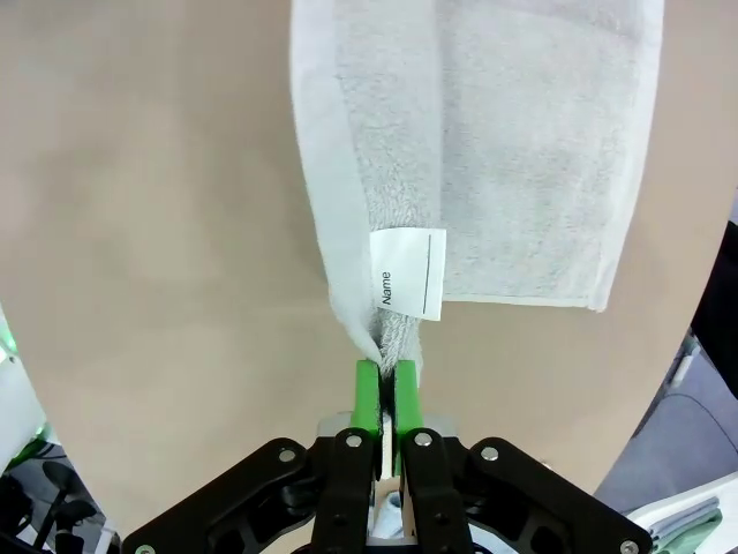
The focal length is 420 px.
How far away from the viewer does the surface at <165, 395> sit?
A) 14 centimeters B) 7 centimeters C) 30 centimeters
Answer:
C
For this image, determine the depth of the surface at <324, 353>.
A) 28 centimeters B) 52 centimeters C) 15 centimeters
Answer:
A
Which one is more distant from the lens: the white tag at <409, 274> or the surface at <682, 207>?
A) the surface at <682, 207> B) the white tag at <409, 274>
Answer:
A
Which of the surface at <338, 73> and the surface at <624, 267> is at the front, depth-wise?
A) the surface at <624, 267> B) the surface at <338, 73>
Answer:
B
the depth at the surface at <62, 159>?
A) 61 centimeters B) 36 centimeters C) 12 centimeters D) 21 centimeters
Answer:
D
Find the distance between the surface at <39, 209> and the camera.
A) 39 centimeters B) 22 centimeters
Answer:
B
For the log: distance between the white tag at <409, 274> and the surface at <165, 395>?
A) 48 centimeters B) 25 centimeters C) 13 centimeters D) 91 centimeters
Answer:
B
How far does the surface at <39, 209> sit from the surface at <682, 207>?
A) 11 centimeters B) 95 centimeters C) 22 centimeters D) 46 centimeters
Answer:
D
